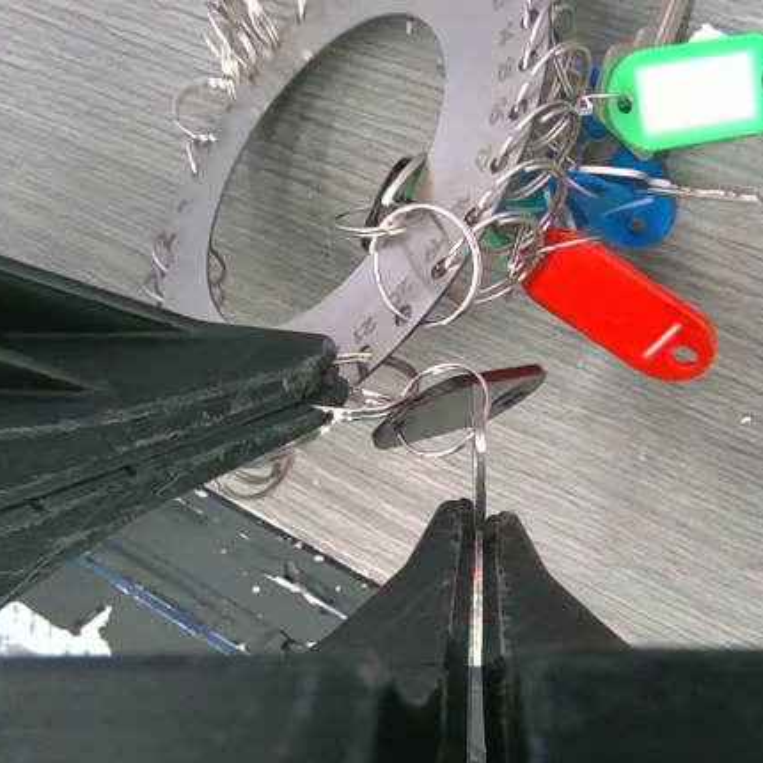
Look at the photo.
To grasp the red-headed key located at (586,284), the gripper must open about 1.7 cm.
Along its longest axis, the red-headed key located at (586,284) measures 4.3 cm.
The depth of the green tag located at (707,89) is 16.4 cm.
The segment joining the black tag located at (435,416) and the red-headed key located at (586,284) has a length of 4.1 cm.
